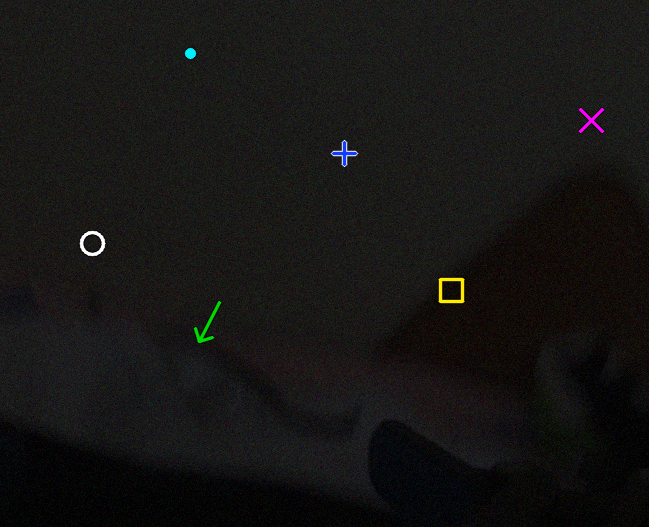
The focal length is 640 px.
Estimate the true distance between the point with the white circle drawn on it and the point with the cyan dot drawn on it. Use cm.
12 cm

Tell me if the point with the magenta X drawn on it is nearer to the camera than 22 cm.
No

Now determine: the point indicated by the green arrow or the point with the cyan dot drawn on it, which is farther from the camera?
The point indicated by the green arrow

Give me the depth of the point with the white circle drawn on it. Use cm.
35 cm

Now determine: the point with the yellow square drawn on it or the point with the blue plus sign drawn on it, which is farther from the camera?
The point with the yellow square drawn on it

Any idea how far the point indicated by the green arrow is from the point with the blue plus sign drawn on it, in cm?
14 cm

